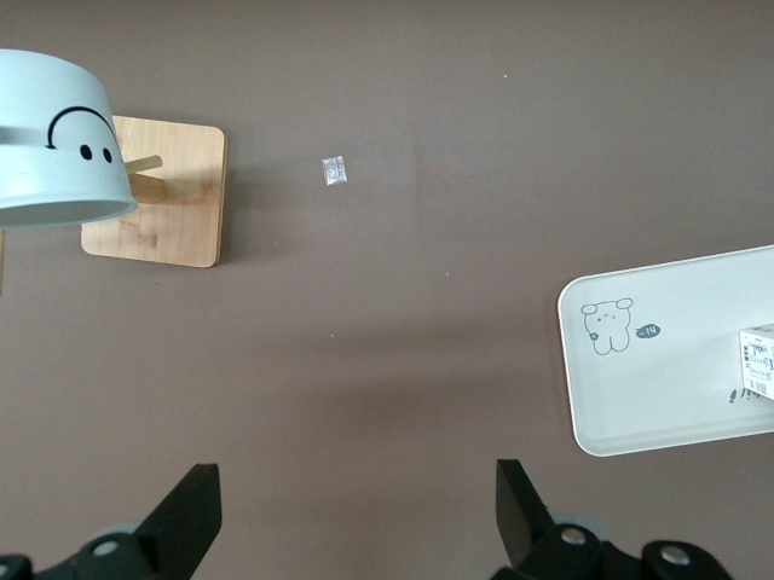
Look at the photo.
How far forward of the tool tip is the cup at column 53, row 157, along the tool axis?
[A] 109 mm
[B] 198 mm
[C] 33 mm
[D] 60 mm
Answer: [A]
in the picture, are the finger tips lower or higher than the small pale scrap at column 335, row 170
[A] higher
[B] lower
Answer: [B]
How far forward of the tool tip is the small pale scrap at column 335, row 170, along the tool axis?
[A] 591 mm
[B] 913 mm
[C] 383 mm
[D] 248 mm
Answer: [C]
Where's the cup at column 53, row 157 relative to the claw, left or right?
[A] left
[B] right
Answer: [A]
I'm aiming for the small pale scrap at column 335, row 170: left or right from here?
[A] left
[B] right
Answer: [A]
